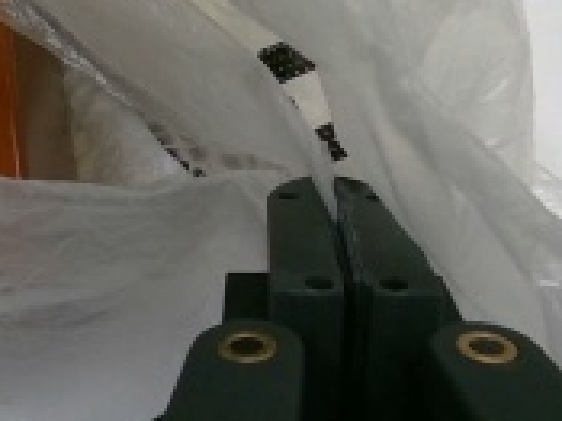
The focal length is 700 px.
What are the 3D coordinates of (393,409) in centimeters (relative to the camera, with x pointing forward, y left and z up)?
(8.0, -1.3, -2.3)

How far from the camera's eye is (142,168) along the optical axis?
6.40 inches

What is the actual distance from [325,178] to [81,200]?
0.062 metres

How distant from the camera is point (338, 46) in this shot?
0.461 feet

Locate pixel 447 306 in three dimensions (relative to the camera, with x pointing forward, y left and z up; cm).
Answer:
(8.2, -1.9, -1.1)

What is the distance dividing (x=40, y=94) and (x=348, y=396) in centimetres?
11.1

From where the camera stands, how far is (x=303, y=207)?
10.0 centimetres

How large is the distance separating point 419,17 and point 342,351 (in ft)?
0.289

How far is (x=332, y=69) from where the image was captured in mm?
141

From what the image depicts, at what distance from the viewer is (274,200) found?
0.103 meters

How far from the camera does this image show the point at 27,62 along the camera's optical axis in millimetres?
162

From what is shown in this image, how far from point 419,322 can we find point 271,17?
0.090m

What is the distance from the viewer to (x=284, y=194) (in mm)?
107

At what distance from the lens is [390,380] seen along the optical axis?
0.079 m

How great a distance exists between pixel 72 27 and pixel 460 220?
9.7 cm

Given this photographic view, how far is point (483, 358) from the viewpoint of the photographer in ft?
0.232

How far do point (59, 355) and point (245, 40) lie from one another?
0.255ft

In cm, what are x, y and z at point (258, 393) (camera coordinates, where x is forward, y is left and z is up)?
(6.5, 0.2, -1.7)
